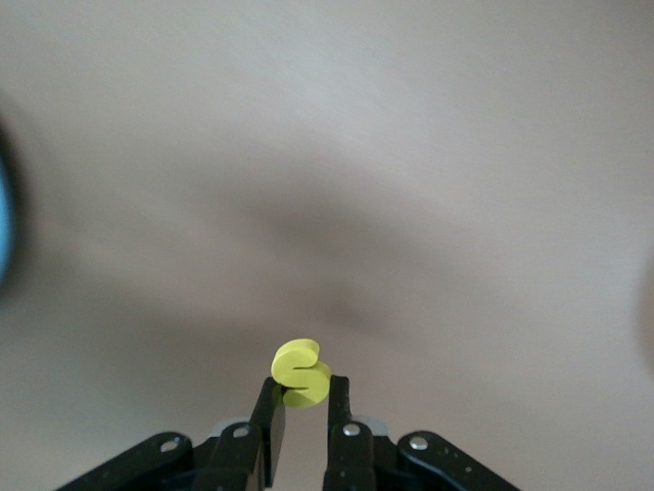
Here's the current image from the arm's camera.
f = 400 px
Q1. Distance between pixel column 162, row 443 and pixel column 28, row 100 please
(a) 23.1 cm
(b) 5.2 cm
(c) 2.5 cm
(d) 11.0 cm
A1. a

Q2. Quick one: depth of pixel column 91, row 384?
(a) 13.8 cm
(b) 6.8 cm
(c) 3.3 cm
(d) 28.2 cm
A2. d

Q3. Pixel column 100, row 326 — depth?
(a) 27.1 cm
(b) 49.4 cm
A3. a

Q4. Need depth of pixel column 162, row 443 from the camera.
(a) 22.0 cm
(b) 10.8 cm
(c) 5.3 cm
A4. b

